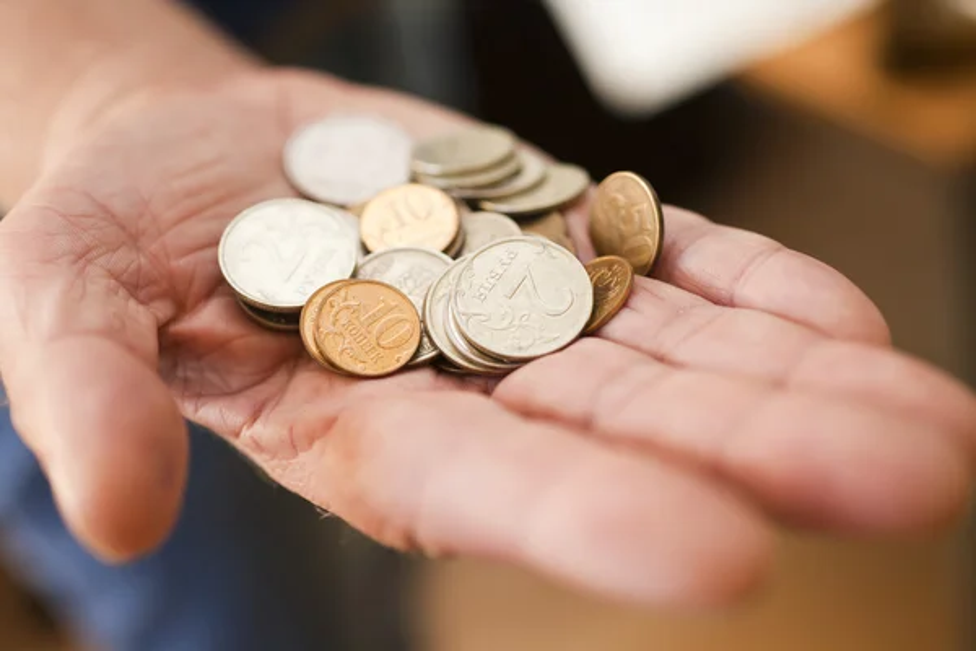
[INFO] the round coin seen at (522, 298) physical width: 2.3 centimeters
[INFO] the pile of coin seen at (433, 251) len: 7.5 centimeters
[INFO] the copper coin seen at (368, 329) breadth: 1.7 centimeters
